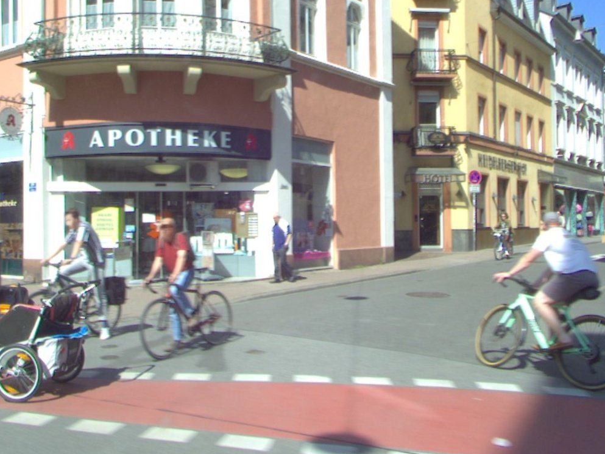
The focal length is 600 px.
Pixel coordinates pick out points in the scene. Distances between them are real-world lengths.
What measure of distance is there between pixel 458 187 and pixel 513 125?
6997 millimetres

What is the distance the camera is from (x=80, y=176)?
14924 mm

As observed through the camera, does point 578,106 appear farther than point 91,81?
Yes

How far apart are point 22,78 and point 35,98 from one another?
34.4 inches

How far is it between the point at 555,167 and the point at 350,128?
21.5m

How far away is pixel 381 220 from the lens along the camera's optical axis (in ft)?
65.5

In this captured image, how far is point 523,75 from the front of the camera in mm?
31464

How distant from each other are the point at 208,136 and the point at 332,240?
5.33 meters

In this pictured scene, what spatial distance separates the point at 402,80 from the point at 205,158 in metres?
12.7

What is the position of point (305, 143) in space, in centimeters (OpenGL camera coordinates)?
(6, 224, -1674)

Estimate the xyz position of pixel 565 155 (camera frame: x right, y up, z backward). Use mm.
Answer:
(15694, 4185, -37309)

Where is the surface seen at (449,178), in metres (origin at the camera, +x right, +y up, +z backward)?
(6.03, 1.94, -25.16)

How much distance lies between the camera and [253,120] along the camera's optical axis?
15000 millimetres

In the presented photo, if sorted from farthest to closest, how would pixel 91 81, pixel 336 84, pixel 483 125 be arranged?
pixel 483 125
pixel 336 84
pixel 91 81

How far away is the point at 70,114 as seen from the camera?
45.8 ft

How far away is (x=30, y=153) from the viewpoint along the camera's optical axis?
14.4 meters

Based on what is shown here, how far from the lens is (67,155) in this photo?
14.2 metres

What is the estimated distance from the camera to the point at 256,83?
49.0ft

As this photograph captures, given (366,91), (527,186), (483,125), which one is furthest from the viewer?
(527,186)

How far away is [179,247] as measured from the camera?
23.6 feet

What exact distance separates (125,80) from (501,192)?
21.0 m

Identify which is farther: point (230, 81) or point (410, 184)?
point (410, 184)

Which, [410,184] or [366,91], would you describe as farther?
[410,184]
